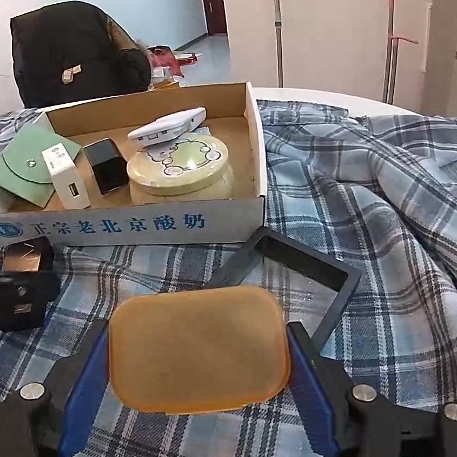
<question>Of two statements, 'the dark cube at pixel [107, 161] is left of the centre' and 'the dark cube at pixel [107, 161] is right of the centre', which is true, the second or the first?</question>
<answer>the first</answer>
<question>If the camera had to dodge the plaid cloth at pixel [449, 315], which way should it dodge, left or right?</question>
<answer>left</answer>
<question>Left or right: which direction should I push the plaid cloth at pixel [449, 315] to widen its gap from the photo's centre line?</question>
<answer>right</answer>
